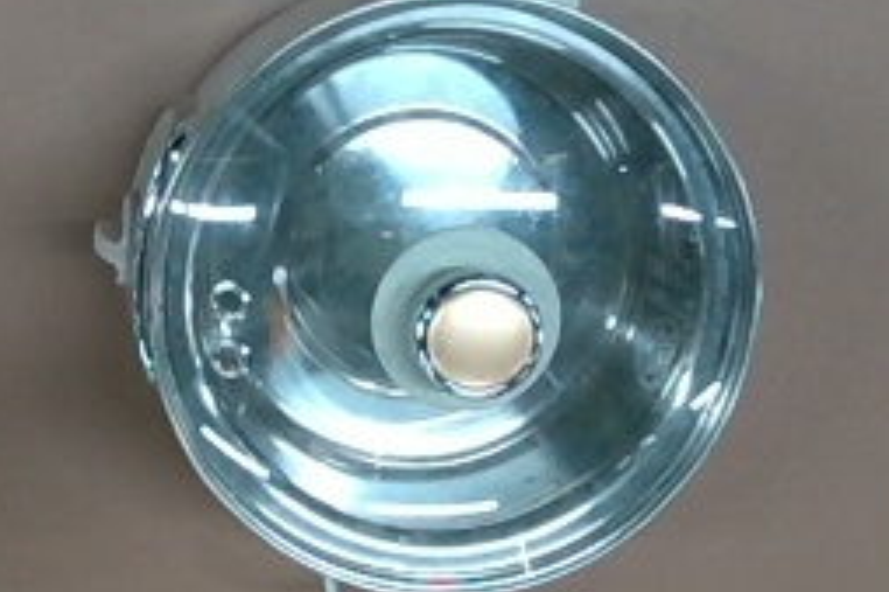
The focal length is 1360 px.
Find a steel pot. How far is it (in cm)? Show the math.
Position in the image: (435, 246)
Opposite edges: (196, 469), (689, 99)
Apparent size = √((689 - 196)² + (469 - 99)²) = 616 px
Actual size ≈ 24.1 cm
Distance = focal length × actual size / apparent size = 1360 × 24.1 / 616 = 53.2 cm
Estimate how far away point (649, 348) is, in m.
0.57
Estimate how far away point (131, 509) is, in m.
0.66
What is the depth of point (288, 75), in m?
0.52
